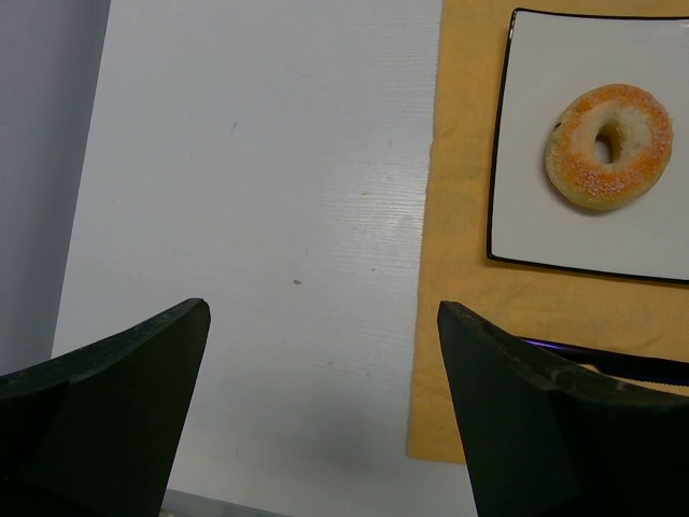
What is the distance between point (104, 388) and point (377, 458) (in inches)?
12.69

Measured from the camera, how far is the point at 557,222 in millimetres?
343

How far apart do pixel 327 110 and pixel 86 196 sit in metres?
0.271

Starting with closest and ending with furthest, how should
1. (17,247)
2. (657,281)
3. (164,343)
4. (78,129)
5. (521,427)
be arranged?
(521,427) → (164,343) → (657,281) → (17,247) → (78,129)

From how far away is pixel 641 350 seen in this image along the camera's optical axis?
331 millimetres

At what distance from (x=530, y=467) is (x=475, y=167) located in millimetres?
324

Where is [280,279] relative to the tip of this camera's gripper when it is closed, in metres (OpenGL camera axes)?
(-0.047, 0.001, -0.246)

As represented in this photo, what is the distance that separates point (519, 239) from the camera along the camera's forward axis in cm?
34.2

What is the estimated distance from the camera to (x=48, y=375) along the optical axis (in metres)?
0.080

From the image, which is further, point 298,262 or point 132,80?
point 132,80

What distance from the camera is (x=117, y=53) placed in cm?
45.5

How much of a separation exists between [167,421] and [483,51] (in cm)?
39.4

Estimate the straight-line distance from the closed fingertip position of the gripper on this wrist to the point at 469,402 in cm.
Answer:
5.8

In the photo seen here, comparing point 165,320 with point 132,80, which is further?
point 132,80

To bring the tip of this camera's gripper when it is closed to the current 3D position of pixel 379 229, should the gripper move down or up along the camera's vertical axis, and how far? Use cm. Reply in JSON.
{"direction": "up", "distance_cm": 4.6}

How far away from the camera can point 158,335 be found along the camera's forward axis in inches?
4.35

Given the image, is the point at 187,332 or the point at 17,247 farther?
the point at 17,247

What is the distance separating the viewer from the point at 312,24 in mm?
414

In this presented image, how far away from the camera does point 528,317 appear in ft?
1.146

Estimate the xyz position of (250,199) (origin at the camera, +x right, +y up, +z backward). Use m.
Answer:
(-0.083, 0.061, -0.409)

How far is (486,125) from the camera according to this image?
37.0 cm

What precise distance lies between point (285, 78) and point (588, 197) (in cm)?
29.1

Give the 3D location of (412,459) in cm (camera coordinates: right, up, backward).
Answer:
(6.5, -16.7, -35.7)

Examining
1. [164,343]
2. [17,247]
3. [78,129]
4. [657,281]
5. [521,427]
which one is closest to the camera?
[521,427]

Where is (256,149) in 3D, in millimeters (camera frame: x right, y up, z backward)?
(-78, 111, -413)

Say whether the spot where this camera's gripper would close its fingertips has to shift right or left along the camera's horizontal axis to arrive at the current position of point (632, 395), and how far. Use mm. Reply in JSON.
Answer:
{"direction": "right", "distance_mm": 54}

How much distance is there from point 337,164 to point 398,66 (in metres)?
0.108
